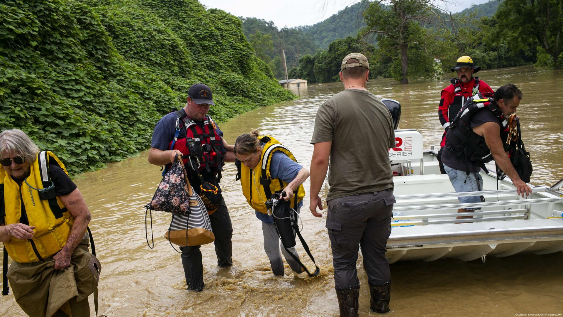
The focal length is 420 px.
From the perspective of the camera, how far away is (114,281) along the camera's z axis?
15.5ft

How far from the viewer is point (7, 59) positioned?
1047cm

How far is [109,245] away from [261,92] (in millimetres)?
27123

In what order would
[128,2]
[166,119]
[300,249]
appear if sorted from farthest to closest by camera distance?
[128,2] → [300,249] → [166,119]

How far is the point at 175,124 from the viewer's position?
3.98 m

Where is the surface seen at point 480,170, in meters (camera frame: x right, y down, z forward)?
(2.64, 0.17, 5.54)

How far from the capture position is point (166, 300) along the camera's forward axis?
13.8 feet

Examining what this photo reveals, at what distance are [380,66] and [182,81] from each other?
132ft

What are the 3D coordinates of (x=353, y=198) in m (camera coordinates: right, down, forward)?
(0.51, 0.29, 2.98)

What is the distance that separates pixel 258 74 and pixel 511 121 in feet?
109

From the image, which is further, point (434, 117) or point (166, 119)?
point (434, 117)

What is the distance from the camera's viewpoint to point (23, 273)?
2.99 m

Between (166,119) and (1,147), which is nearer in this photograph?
(1,147)

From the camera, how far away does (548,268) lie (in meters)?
3.98

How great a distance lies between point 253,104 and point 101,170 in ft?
61.9

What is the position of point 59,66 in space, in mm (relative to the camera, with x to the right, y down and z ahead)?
(-6546, -2707, 12352)

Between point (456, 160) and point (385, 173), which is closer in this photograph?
point (385, 173)

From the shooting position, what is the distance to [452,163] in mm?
4184

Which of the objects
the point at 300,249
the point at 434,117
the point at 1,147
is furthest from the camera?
the point at 434,117

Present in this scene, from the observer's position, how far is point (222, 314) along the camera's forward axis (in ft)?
12.6

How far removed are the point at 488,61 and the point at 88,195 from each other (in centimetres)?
5922

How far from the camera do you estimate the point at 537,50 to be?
163 ft

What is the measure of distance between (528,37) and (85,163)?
40.9 meters
